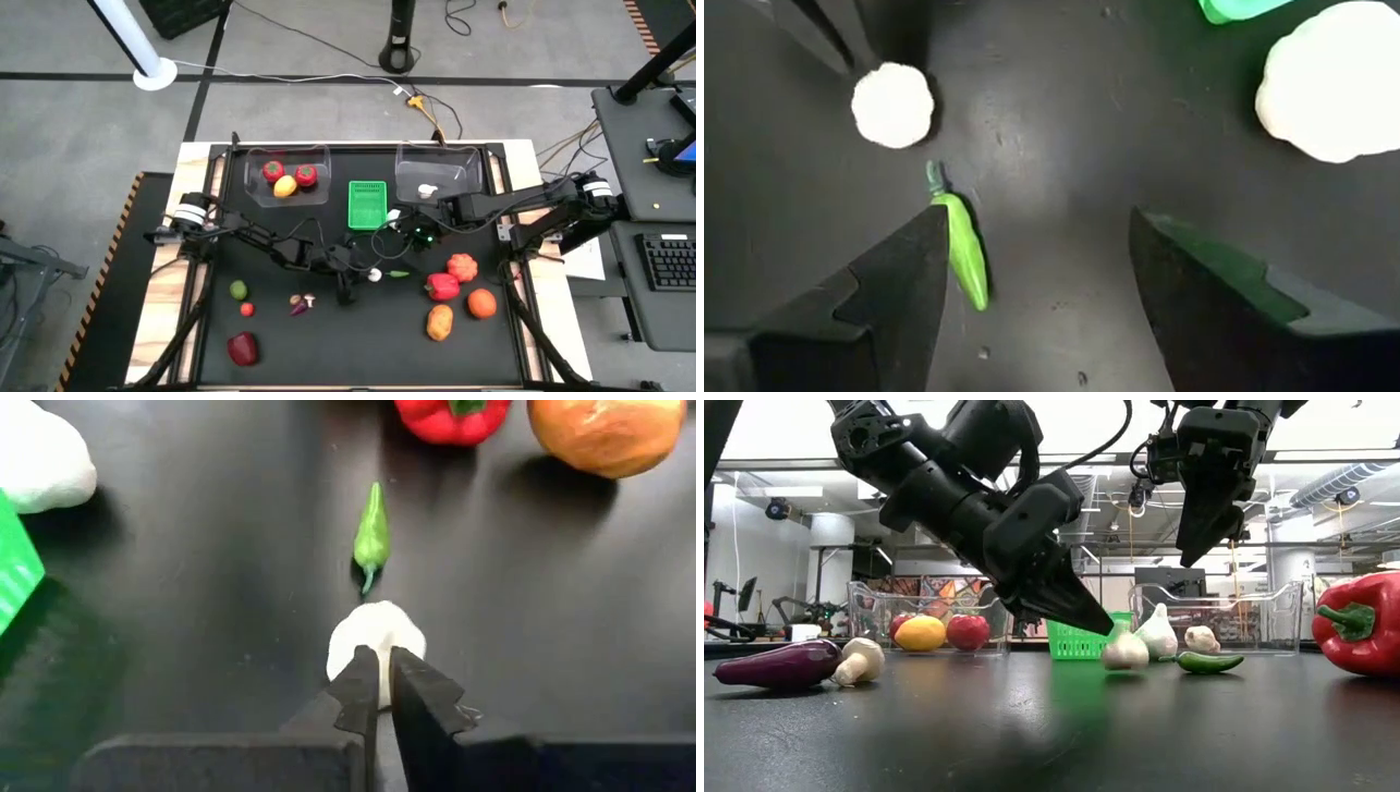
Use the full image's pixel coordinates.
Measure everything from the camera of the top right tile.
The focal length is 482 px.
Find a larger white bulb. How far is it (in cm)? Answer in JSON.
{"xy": [1341, 79], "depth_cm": 16.5}
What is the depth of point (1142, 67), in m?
0.212
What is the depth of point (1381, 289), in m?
0.189
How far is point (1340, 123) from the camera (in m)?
0.166
